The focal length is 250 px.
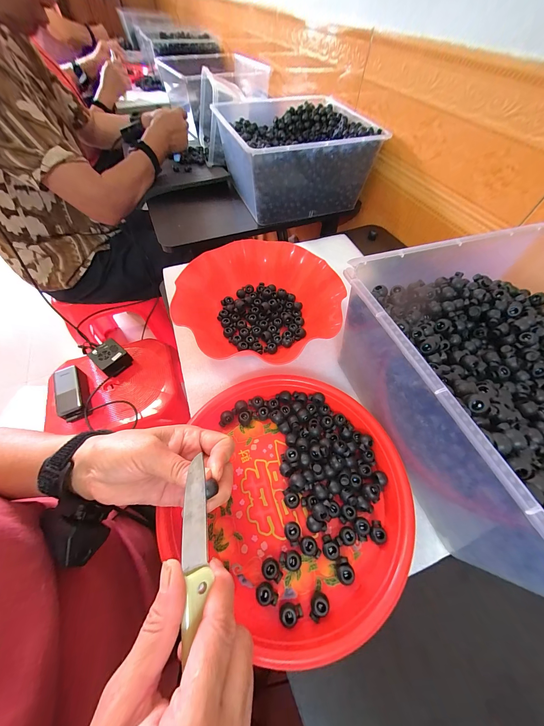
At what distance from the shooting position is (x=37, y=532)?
0.230 metres

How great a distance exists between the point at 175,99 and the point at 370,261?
121.6 centimetres

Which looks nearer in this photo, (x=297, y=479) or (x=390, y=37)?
(x=297, y=479)

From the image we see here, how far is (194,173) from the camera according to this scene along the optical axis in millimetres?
676

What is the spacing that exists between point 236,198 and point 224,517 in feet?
2.288

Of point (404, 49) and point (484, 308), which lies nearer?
point (484, 308)

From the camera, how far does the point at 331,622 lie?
0.679 ft

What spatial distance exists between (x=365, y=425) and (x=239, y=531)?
0.176 meters

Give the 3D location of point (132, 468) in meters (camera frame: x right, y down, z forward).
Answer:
(-0.110, 0.084, 0.201)

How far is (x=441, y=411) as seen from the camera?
0.636 ft

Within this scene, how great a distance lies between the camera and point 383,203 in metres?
0.569

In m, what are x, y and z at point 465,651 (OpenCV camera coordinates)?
(0.165, 0.246, 0.216)

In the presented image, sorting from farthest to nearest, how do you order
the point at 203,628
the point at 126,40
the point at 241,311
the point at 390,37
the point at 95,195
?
the point at 126,40, the point at 95,195, the point at 390,37, the point at 241,311, the point at 203,628

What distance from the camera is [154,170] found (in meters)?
0.610

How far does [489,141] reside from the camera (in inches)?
14.58

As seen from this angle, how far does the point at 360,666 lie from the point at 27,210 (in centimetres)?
96.4

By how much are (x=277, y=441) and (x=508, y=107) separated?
1.758ft

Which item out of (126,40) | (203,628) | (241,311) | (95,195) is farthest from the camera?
(126,40)

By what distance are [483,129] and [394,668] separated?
650mm

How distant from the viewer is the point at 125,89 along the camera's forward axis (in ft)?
3.266

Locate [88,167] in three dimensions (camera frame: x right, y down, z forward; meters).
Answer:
(-0.383, -0.409, 0.530)

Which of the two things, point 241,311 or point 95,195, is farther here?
point 95,195

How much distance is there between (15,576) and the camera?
0.199 m
